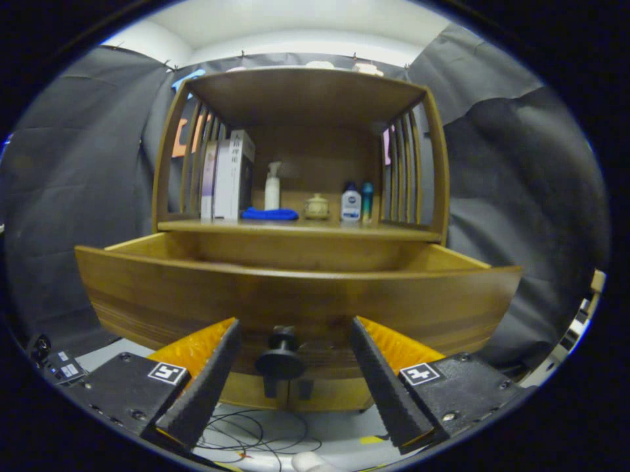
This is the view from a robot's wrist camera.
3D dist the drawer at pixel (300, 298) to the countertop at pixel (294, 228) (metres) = 0.205
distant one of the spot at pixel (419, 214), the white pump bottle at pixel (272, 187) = white pump bottle at pixel (272, 187)
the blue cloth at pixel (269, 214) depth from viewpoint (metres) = 0.520
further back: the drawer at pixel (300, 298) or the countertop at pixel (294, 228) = countertop
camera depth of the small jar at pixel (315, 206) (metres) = 0.594
